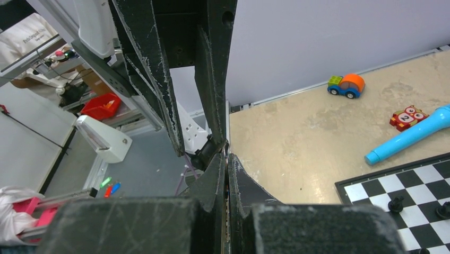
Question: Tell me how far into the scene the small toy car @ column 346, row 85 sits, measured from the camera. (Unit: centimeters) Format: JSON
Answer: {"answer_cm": 66.9}

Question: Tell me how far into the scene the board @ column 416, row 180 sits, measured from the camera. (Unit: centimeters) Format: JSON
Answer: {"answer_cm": 46.5}

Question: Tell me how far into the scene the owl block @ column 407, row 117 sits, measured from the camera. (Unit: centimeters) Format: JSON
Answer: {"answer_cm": 55.9}

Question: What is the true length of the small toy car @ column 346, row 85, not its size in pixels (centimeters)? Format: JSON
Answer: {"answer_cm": 9.7}

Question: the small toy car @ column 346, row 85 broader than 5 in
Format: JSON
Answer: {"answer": false}

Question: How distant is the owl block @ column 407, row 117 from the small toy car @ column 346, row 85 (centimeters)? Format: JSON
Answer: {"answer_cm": 17.6}

